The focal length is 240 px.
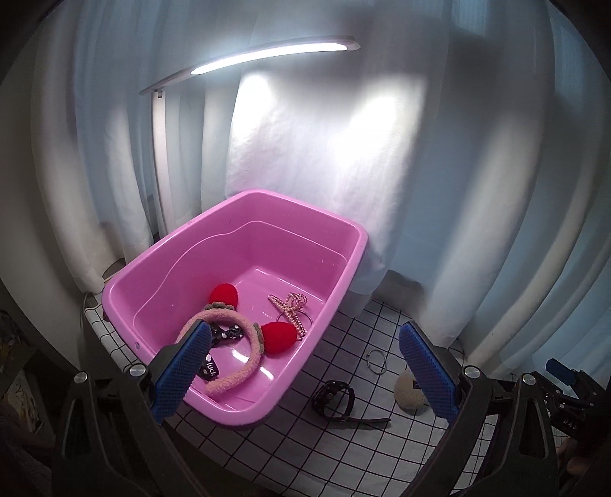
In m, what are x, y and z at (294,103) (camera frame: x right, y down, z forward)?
(-0.020, -0.258, 0.334)

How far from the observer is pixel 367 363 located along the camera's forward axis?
0.389 meters

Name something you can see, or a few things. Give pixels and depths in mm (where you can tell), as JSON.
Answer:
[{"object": "lit lamp bar", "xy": [275, 54]}, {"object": "black buckled band", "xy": [336, 398]}, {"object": "pink tub", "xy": [346, 250]}, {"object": "black printed strap", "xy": [225, 335], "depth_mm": 366}]

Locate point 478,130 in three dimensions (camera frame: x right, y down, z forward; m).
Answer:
(0.264, -0.193, 0.249)

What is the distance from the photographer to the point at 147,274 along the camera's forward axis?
0.266 metres

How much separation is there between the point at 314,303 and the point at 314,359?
0.404ft

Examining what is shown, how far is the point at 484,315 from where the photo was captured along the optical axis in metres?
0.367

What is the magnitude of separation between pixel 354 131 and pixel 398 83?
114 millimetres

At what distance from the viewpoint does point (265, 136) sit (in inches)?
14.03

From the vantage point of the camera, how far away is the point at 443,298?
1.208ft

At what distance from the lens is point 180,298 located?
343 mm

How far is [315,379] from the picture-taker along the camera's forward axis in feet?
1.166

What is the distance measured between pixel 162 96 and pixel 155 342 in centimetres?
41.0

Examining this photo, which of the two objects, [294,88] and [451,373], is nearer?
[451,373]

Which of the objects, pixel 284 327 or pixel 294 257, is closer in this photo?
pixel 284 327

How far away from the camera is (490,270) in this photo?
271 millimetres

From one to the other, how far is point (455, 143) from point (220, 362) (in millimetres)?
525
